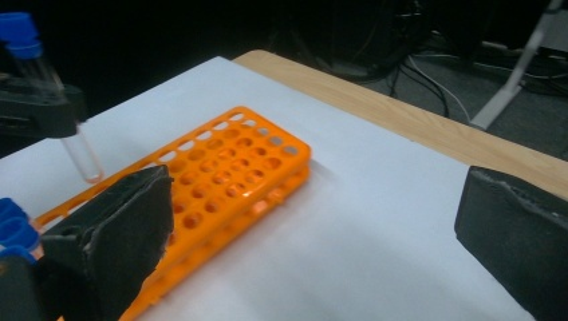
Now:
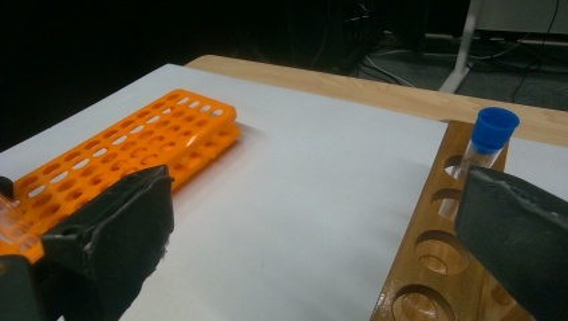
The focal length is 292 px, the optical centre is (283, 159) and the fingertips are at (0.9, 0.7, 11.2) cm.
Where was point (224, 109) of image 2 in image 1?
[298, 147]
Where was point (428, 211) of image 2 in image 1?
out of view
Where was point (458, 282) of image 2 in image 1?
out of view
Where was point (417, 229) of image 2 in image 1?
out of view
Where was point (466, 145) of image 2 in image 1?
out of view
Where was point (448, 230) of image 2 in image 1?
out of view
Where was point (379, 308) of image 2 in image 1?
out of view
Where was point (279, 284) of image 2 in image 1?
out of view
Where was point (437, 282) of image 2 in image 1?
out of view
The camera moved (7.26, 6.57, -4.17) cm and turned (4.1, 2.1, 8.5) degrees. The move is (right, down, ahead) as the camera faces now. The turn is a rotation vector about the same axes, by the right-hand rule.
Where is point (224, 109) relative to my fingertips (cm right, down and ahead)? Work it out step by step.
In image 1: (298, 147)
Lens distortion: small
Corrected for the turn = (298, 147) rotated by (-4.1, -2.1, -8.5) degrees = (287, 167)
Shift in x = 287 − 224 = 63 px
Pixels from centre = 287 − 283 = 4 px
Depth = (focal length × move right − pixels from centre × move ahead) ÷ shift = (292 × 7.26 − 4 × (-4.17)) ÷ 63 = (2119.92 − (-16.68)) ÷ 63 = 2136.6 ÷ 63 = 33.9 cm
Right of the camera ≈ -6.9 cm
Down from the camera ≈ -6.0 cm
Offset = (right, down, depth) − fingertips = (-6.9, -6.0, 33.9) − (0.9, 0.7, 11.2) = (-7.8, -6.7, 22.7) cm
Between the fingers? no
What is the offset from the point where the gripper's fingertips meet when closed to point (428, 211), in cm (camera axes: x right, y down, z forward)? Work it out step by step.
In image 1: out of view, so can't triangulate
Depth by eye ≈ 14.8 cm
Right of the camera = (x − centre x) × depth ÷ focal length = (428 − 283) × 14.8 ÷ 292 = 7.3 cm
Down from the camera = (y − centre y) × depth ÷ focal length = (211 − 159) × 14.8 ÷ 292 = 2.6 cm
Offset = (right, down, depth) − fingertips = (7.3, 2.6, 14.8) − (0.9, 0.7, 11.2) = (6.4, 1.9, 3.6) cm
Between the fingers? no
